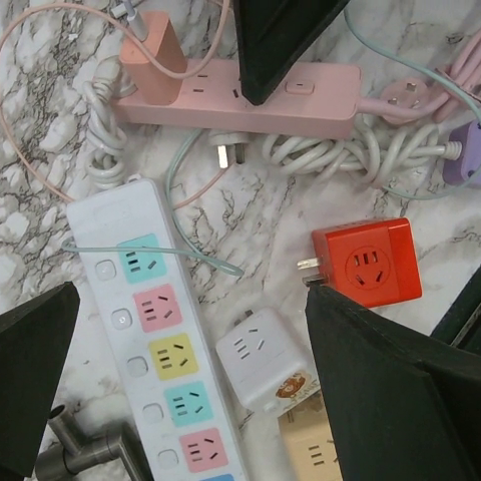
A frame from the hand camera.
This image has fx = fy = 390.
Tell me, which is closer to the gripper's fingertips: the white power strip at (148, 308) or the pink socket block at (203, 450)? Answer: The white power strip
Measured against the white plug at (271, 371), does the white power strip sit left or right in the frame? Answer: Left
Would the fingertips go beyond being level with the white plug if the gripper moved 4 cm the way it points? Answer: Yep
